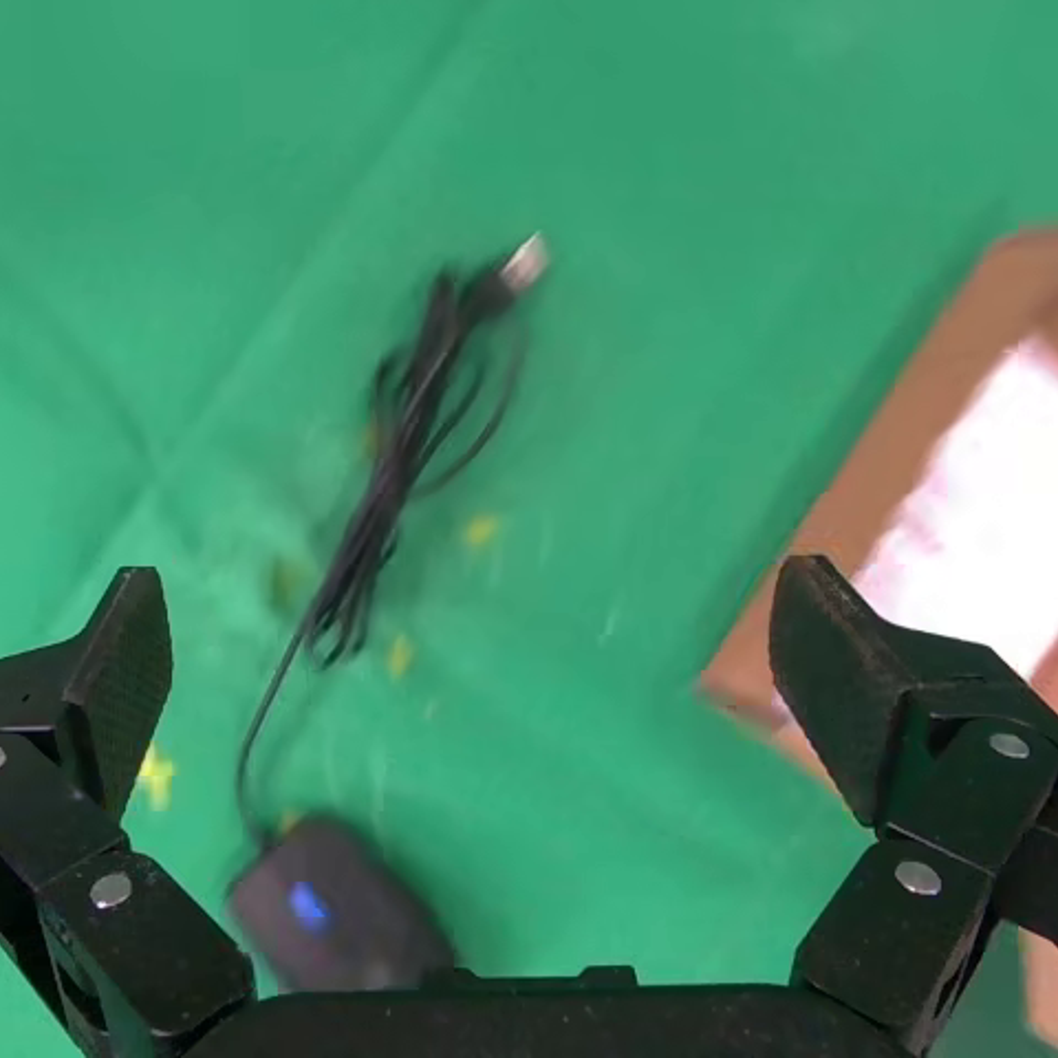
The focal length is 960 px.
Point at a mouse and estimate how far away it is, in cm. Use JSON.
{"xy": [344, 935], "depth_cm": 37.2}
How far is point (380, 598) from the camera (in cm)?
36.6
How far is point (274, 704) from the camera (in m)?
0.360
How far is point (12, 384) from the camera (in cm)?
31.4
